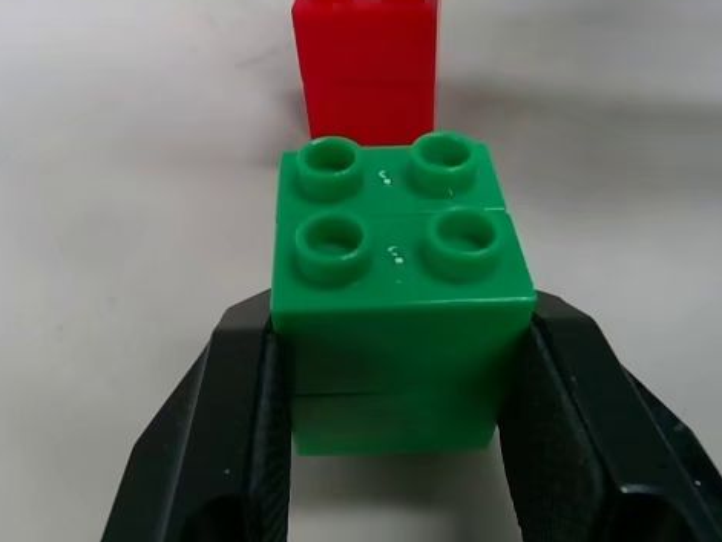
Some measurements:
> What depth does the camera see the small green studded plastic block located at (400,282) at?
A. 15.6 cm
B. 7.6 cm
B
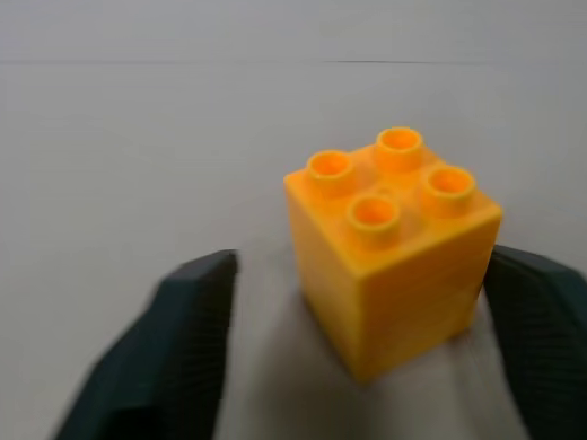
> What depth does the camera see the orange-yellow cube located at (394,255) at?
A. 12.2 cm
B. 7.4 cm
B
